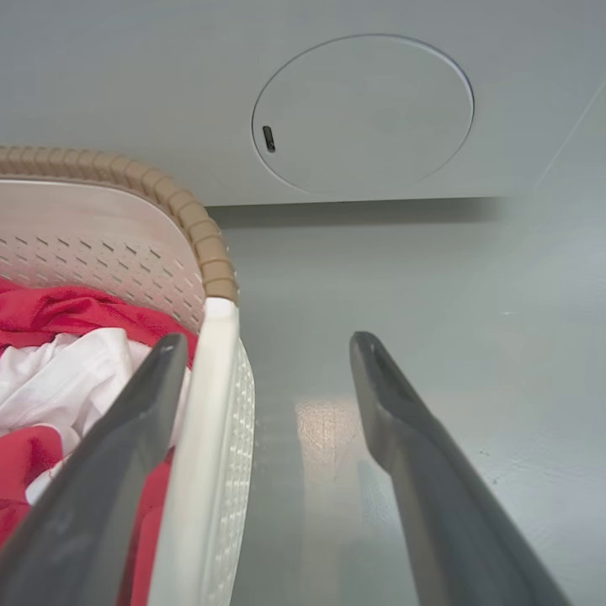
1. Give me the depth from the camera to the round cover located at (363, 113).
0.212 meters
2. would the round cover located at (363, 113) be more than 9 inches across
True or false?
False
